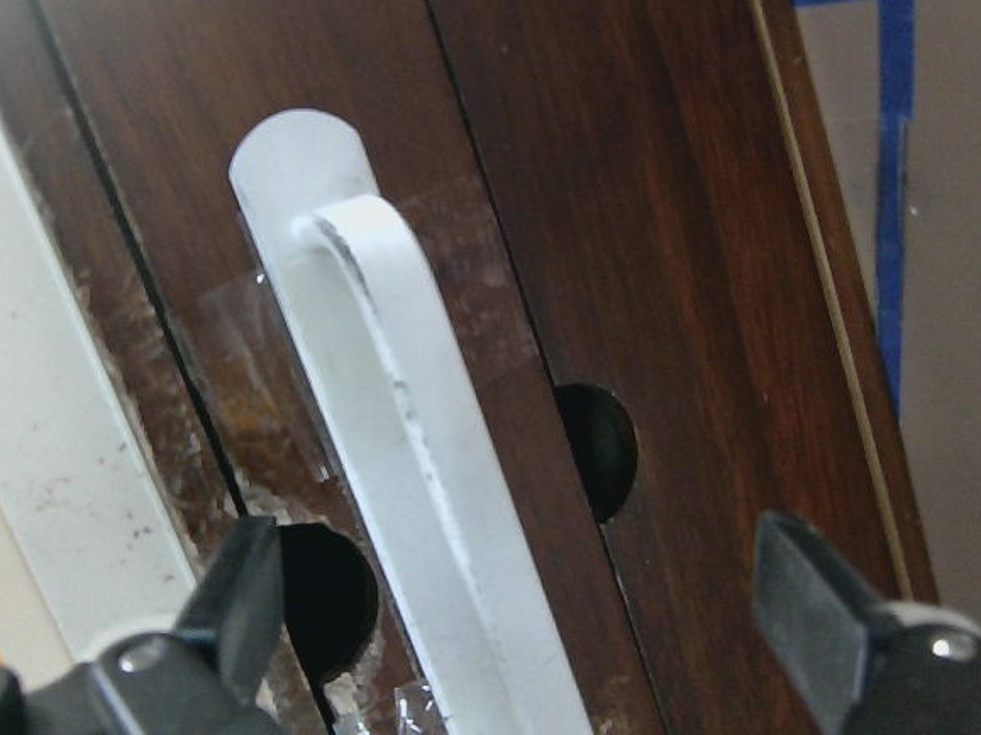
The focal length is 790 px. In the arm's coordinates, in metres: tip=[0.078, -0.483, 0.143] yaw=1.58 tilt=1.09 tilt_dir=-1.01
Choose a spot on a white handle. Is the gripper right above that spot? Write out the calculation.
White handle: at (341, 256)
Going straight down, the gripper lands at: (516, 517)
Gap right in the picture ≈ -0.034 m
Gap up in the picture ≈ 0.050 m
Picture right, in the arm's axes = (cos(yaw), sin(yaw)) = (cos(1.58), sin(1.58)) = (-0.009, 1.000)
Picture up, in the arm's axes = (-sin(yaw), cos(yaw)) = (-1.000, -0.009)
Move = gap right · picture right + gap up · picture up = -0.034 · (-0.009, 1.000) + 0.050 · (-1.000, -0.009) = (-0.050, -0.034) m
Goal = tip + move = (0.078, -0.483) + (-0.050, -0.034) = (0.028, -0.517) m
Distance to move = √((-0.050)² + (-0.034)²) = 0.060 m
Lined up (within 0.02 m)? 0.060 ≥ 0.02, so no
